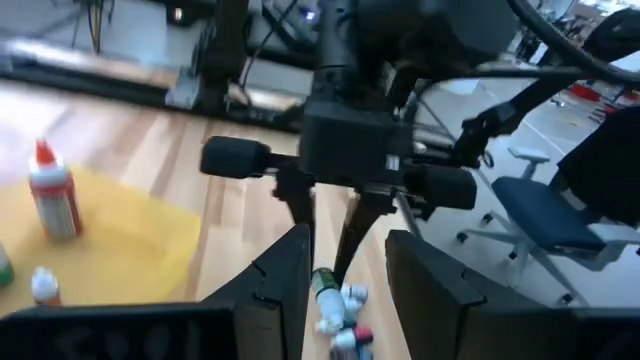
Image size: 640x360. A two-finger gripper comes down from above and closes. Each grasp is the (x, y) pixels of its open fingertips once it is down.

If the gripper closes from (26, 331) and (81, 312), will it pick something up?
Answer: No

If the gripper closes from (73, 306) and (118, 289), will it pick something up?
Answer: No

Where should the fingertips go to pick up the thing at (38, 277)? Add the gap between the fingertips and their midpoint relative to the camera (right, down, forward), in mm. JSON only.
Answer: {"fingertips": [[20, 309], [75, 287]], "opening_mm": 39, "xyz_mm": [-252, 106, 296]}

